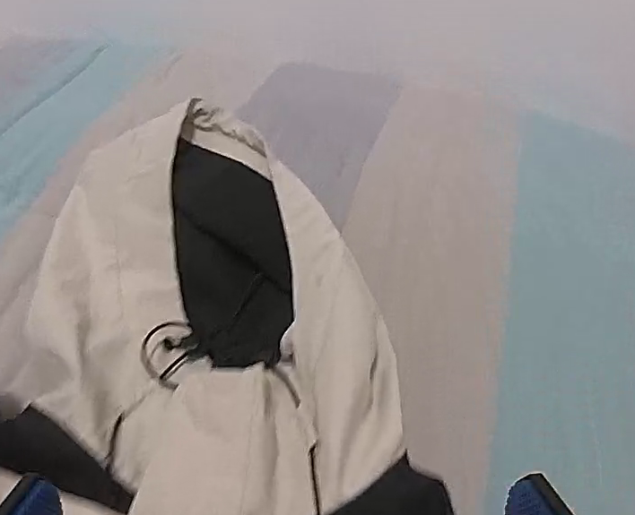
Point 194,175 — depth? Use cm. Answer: 41.2 cm
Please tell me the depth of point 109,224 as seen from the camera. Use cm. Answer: 40.6 cm
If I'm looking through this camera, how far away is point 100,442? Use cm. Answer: 28.4 cm
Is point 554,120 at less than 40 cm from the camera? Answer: No
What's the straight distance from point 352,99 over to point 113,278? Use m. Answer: 0.314 m
